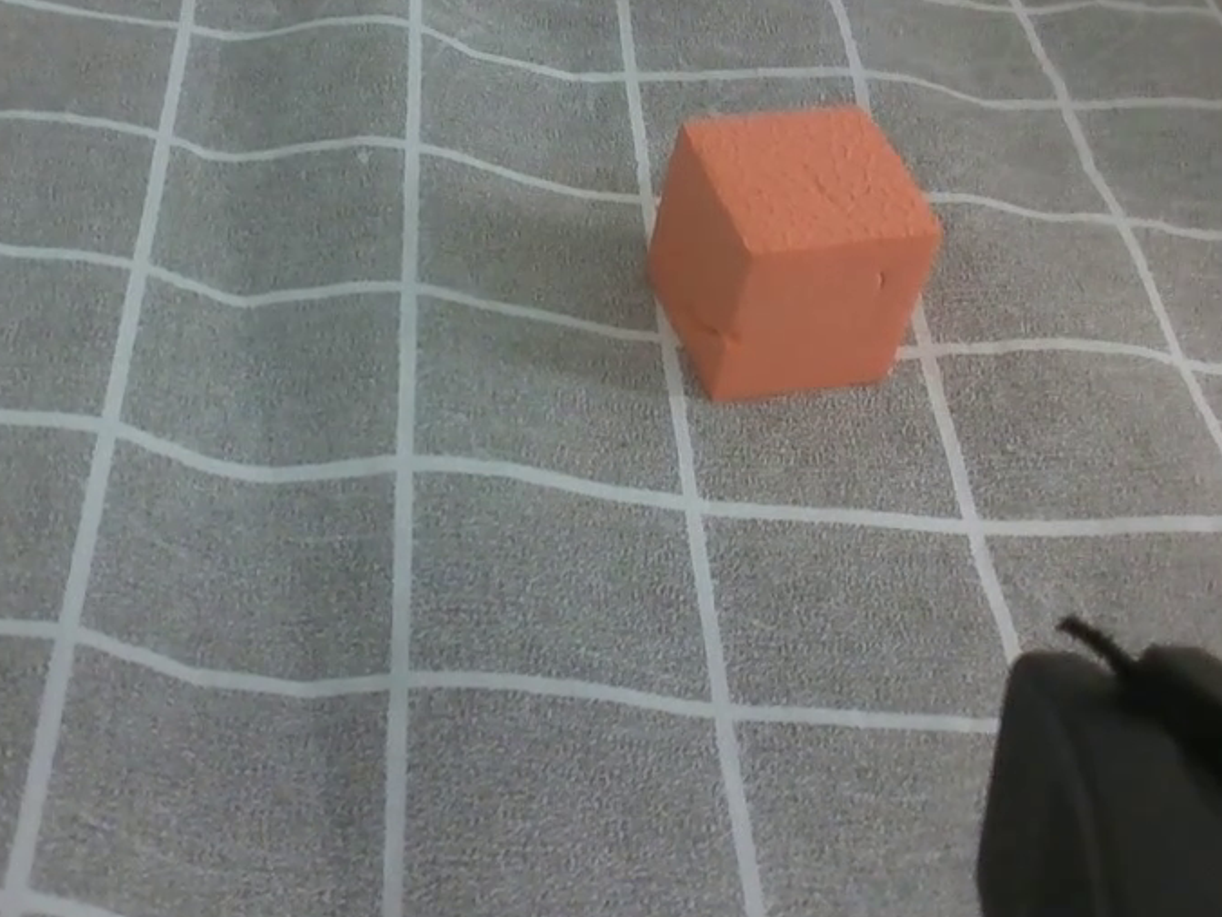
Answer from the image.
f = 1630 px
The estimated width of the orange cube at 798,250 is 5.3 centimeters.
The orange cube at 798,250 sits 26.6 centimeters from the camera.
